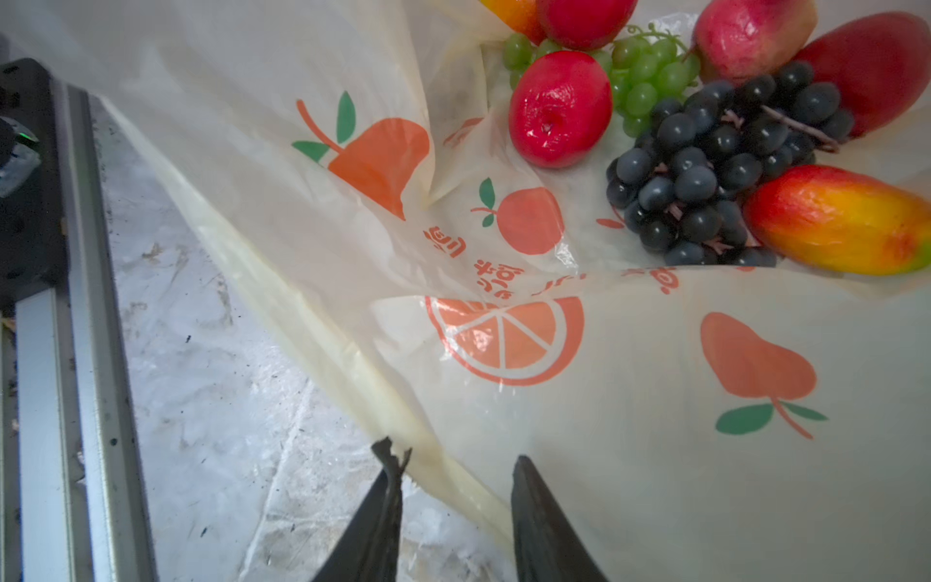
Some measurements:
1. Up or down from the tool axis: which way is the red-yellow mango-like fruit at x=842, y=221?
Up.
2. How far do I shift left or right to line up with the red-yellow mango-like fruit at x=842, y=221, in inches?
Right: 7.9 in.
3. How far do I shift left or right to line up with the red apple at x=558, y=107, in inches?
Right: 2.1 in.
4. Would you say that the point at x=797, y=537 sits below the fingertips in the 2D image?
Yes.
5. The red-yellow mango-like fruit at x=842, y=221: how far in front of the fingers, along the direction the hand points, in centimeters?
About 10.7 cm.
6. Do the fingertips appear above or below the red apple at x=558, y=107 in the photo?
Below.
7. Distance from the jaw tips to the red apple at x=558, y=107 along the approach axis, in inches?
About 5.6 in.
